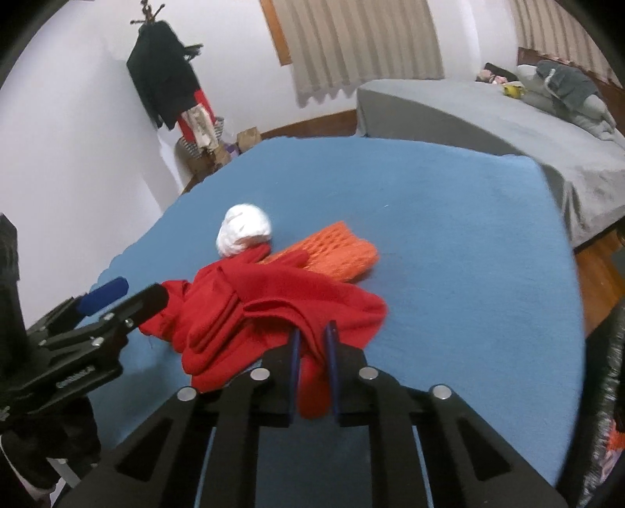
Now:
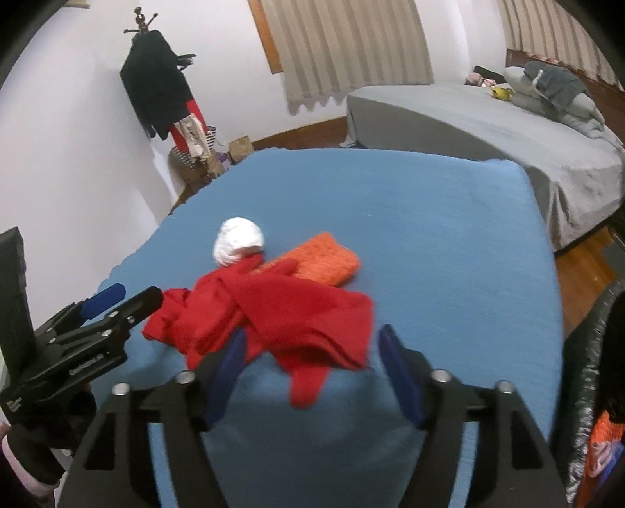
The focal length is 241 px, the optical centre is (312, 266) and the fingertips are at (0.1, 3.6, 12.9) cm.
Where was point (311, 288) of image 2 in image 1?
[320, 282]
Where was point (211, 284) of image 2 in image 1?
[211, 276]
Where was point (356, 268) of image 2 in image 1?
[373, 261]
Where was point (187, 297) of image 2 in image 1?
[186, 289]
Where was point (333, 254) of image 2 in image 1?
[348, 246]
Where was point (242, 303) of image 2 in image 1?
[244, 297]
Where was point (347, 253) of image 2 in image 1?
[363, 245]
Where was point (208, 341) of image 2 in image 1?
[205, 338]
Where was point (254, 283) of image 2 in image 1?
[258, 275]
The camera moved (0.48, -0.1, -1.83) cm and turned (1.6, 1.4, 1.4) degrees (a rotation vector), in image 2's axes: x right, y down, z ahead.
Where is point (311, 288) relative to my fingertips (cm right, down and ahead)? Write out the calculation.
In image 1: (320, 282)
Lens distortion: small
Corrected for the turn = (320, 282) rotated by (-1.6, -1.4, -1.4) degrees = (315, 289)
Parallax in x = 315 - 311 = 4 px, too small to triangulate
Depth by eye: about 15.5 cm
Right of the camera = (x - centre x) * depth / focal length = (311 - 312) * 15.5 / 241 = -0.1 cm
Down from the camera = (y - centre y) * depth / focal length = (288 - 266) * 15.5 / 241 = 1.4 cm
From the fingertips = (right, down, depth) - fingertips = (-0.1, 1.4, 15.5) - (0.1, 3.6, 12.9) = (-0.2, -2.2, 2.6) cm
Between the fingers? no
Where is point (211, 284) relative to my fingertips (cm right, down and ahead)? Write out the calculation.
In image 1: (211, 276)
Lens distortion: small
Corrected for the turn = (211, 276) rotated by (-1.6, -1.4, -1.4) degrees = (204, 285)
Parallax in x = 204 - 211 = -7 px, too small to triangulate
Depth by eye: about 19.1 cm
Right of the camera: about -8.6 cm
Down from the camera: about 1.6 cm
From the fingertips = (right, down, depth) - fingertips = (-8.6, 1.6, 19.1) - (0.1, 3.6, 12.9) = (-8.7, -2.0, 6.2) cm
Between the fingers? no
